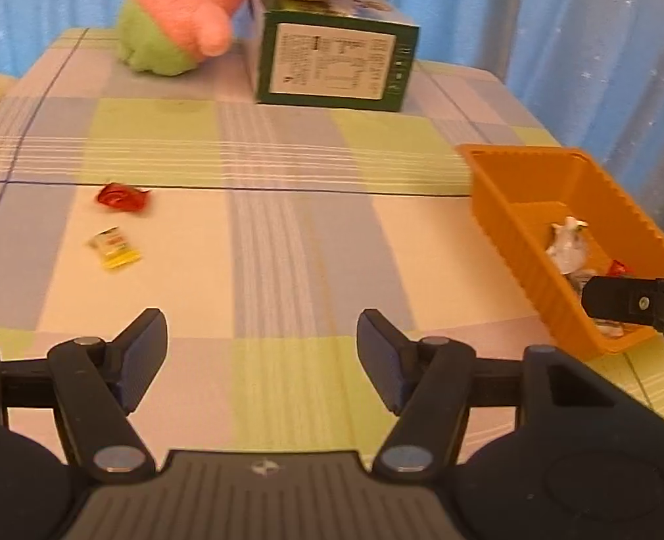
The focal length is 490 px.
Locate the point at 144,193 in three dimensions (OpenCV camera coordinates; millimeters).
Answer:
(-171, -68, 425)

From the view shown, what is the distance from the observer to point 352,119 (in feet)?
2.005

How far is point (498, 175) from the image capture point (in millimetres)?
522

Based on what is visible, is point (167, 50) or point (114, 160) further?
point (167, 50)

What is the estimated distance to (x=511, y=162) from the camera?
519 mm

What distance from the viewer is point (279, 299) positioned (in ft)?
1.279

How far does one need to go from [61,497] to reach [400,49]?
63.1cm

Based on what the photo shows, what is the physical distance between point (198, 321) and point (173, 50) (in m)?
0.389

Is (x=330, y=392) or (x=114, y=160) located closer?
(x=330, y=392)

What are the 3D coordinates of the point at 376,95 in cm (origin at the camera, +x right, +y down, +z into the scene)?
(6.3, -22.9, 62.5)

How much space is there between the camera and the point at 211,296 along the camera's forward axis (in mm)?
375

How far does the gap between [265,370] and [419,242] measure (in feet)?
0.689

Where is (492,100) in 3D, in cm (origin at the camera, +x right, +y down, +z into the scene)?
(27.8, -27.6, 76.8)

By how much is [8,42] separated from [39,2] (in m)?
0.173

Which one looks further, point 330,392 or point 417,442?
point 330,392

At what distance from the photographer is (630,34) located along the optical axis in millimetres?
804

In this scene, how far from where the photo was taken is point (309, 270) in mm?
418

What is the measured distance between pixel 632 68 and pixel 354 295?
0.919m

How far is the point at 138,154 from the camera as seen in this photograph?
47.2 cm

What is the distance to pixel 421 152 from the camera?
0.592 metres

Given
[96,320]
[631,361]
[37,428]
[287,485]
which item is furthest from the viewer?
[631,361]

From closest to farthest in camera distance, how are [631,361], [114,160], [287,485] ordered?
[287,485] < [631,361] < [114,160]

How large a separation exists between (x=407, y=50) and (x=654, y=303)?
0.512 m
